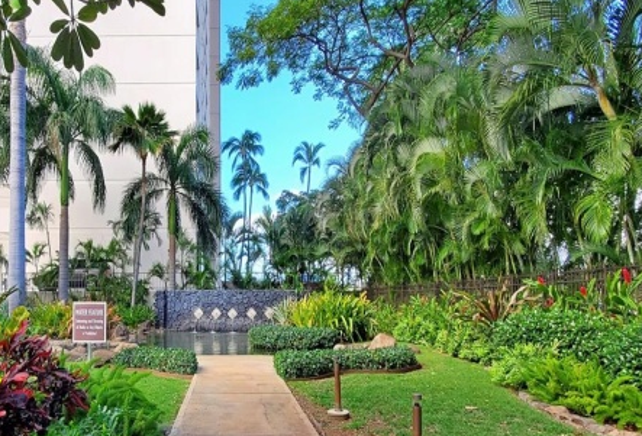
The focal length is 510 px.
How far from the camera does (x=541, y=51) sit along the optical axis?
1140 cm

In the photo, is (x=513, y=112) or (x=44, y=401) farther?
(x=513, y=112)

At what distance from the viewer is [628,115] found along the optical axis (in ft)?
34.6

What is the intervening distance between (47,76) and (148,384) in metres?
11.5

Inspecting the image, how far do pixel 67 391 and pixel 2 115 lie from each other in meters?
11.8

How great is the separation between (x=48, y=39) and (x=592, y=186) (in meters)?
27.2

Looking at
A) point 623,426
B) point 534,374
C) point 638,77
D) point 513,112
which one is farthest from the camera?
point 513,112

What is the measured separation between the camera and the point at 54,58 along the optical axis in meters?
1.87

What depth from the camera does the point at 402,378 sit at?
9736 millimetres

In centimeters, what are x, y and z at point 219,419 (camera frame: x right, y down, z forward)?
(-141, 280, 672)

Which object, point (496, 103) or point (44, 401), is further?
point (496, 103)

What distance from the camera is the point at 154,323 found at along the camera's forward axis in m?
24.1

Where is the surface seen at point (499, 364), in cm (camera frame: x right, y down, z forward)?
(306, 267, 968)

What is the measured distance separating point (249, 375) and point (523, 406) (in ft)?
16.2

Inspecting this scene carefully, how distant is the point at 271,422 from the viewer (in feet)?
22.0

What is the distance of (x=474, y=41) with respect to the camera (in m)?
18.8

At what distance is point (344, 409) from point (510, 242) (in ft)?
26.8

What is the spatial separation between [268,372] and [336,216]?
14688mm

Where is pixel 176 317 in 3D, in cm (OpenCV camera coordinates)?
(-754, 519, 2521)

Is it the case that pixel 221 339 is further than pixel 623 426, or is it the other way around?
pixel 221 339

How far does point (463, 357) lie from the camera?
40.0 feet

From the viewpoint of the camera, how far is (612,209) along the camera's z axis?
35.3 feet

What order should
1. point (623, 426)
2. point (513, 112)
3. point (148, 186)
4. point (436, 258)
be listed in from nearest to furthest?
point (623, 426), point (513, 112), point (436, 258), point (148, 186)
